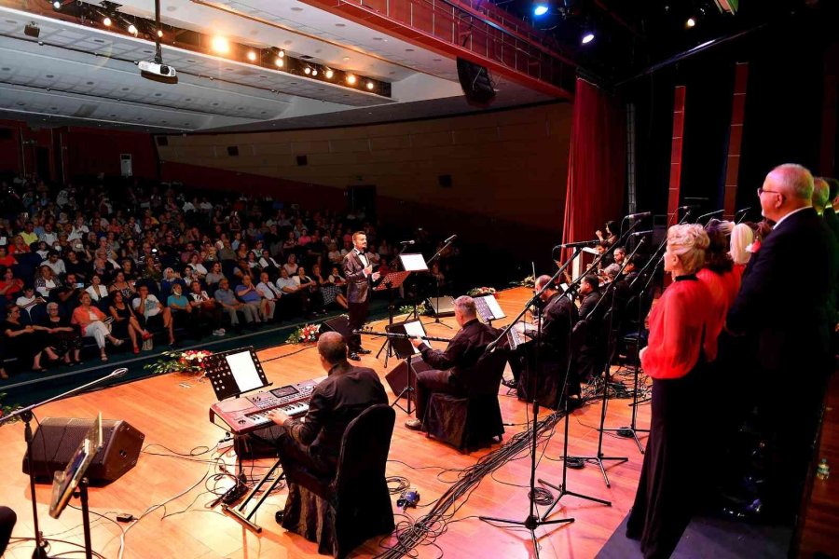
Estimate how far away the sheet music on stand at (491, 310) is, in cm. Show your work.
Edge pixels: (485, 295), (493, 320)
Physical span ≈ 27.1 cm
Apparent span = √((493 − 485)² + (320 − 295)²) = 26 px
Focal length ≈ 580 px
Depth = focal length × physical span / apparent span = 580 × 27.1 / 26 = 604.5 cm
